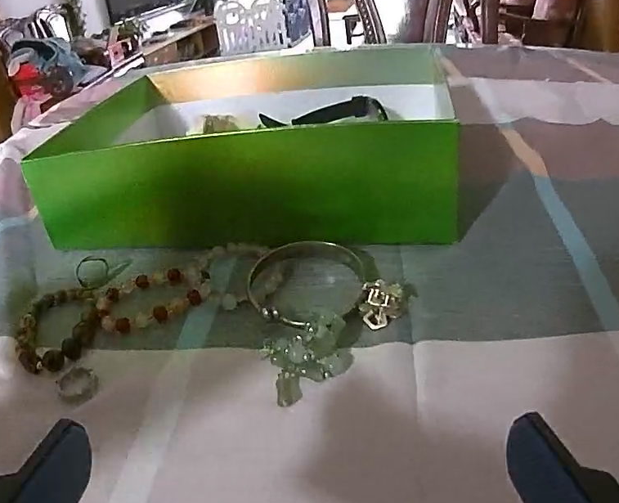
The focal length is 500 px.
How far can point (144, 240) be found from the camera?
31.0cm

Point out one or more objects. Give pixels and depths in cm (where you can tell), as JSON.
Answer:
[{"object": "silver bangle", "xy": [309, 278]}, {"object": "black watch", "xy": [333, 112]}, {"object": "small ring", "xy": [76, 384]}, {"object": "green box", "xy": [244, 187], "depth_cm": 27.7}]

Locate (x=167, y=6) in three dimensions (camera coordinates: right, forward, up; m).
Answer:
(-1.440, 4.593, 2.521)

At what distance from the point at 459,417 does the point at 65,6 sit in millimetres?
4265

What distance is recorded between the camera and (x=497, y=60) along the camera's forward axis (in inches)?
24.74

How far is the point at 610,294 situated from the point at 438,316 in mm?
95

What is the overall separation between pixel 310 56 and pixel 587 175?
0.829 ft

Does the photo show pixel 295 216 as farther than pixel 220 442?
Yes

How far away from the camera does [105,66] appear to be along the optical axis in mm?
3179

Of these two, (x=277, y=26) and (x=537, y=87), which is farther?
(x=277, y=26)

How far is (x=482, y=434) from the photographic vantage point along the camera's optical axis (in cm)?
17.3

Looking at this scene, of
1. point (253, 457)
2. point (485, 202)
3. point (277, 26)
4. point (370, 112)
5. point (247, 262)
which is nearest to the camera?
point (253, 457)

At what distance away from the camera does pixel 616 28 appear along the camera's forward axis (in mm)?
1765

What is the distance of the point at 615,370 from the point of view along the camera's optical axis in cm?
18.6

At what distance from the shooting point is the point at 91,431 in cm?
19.5

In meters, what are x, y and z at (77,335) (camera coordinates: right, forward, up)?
(-0.122, 0.243, -0.043)

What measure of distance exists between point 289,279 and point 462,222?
11.1 cm

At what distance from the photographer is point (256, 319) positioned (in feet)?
0.806
